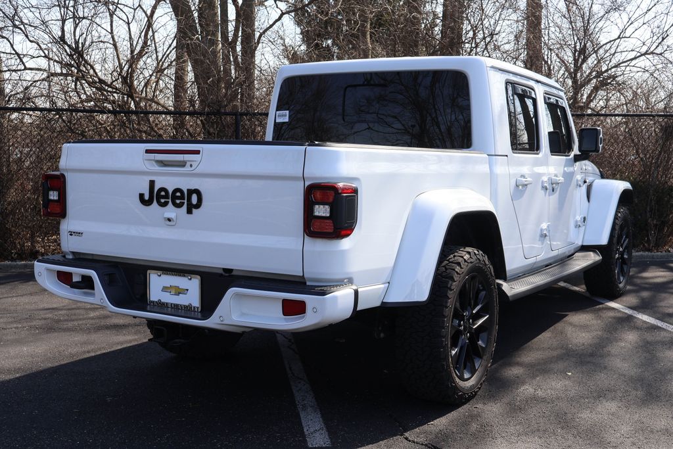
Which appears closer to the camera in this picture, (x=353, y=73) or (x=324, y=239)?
(x=324, y=239)

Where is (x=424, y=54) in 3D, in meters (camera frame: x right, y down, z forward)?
(1.42, -2.74, 10.84)

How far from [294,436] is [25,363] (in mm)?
2261

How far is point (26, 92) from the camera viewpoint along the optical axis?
8.51 meters

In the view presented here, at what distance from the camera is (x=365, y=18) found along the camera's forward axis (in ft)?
35.0

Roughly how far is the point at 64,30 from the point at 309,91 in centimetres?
601

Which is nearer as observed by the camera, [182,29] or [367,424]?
[367,424]

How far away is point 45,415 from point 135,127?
591 centimetres

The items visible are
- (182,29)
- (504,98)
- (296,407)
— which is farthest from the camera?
(182,29)

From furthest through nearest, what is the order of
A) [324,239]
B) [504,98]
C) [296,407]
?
1. [504,98]
2. [296,407]
3. [324,239]

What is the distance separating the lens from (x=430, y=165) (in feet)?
12.0

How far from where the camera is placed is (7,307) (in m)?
6.33

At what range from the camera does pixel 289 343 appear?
5.11m

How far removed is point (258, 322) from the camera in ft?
10.3

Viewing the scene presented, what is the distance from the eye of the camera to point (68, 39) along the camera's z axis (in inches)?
374

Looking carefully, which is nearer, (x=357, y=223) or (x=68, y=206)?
(x=357, y=223)

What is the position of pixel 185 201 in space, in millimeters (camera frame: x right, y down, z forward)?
(-768, -117, 3410)

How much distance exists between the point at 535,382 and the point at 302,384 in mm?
1461

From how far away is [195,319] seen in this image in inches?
131

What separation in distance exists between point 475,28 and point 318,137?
6918mm

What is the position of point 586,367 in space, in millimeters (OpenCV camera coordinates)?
(1690, 964, 4547)

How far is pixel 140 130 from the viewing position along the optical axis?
9039mm

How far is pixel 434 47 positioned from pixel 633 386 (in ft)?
25.3
